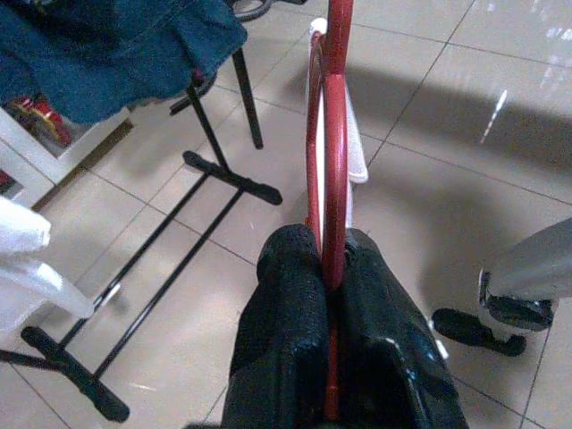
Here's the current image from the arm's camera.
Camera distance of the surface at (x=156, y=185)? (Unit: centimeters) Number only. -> 117
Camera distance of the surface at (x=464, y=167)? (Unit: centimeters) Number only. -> 104
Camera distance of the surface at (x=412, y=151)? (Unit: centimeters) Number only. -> 107
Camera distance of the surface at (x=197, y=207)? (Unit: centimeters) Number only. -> 110
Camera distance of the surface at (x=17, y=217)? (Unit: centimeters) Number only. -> 49
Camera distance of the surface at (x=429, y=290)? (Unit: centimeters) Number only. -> 87
